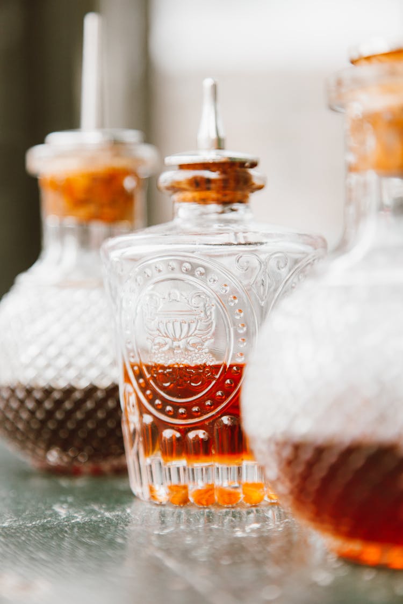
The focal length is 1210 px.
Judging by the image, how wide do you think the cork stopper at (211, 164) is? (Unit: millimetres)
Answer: Roughly 31 mm
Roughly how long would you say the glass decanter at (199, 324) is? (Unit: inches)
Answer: Roughly 5.6 in
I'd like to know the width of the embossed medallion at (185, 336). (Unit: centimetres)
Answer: Roughly 4.3 cm
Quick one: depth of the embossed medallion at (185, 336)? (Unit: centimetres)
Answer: Roughly 39.8 cm
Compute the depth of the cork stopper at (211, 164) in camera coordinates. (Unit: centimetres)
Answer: Roughly 40.6 cm
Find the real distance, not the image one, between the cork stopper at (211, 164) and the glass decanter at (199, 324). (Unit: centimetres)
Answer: Roughly 5.5 cm
